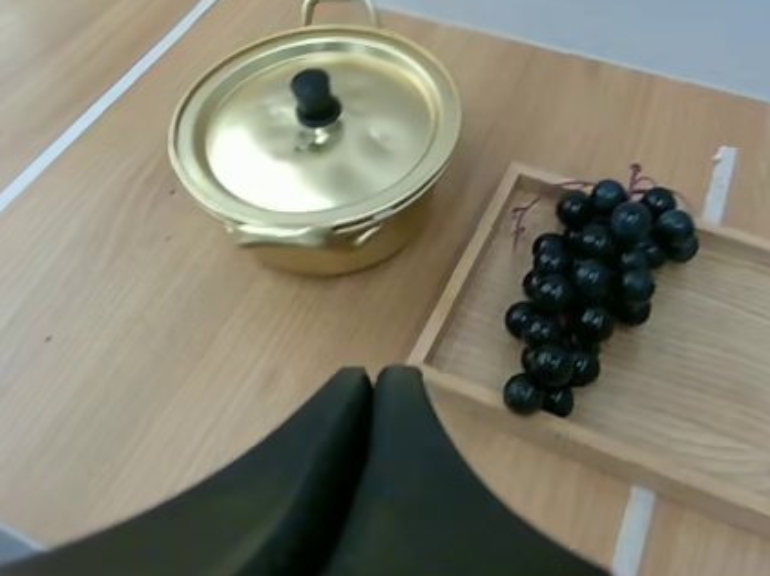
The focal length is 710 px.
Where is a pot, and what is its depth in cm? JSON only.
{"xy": [312, 143], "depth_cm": 40.3}
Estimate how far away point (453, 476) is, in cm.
7.9
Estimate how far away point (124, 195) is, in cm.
48.0
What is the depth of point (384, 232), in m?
0.405
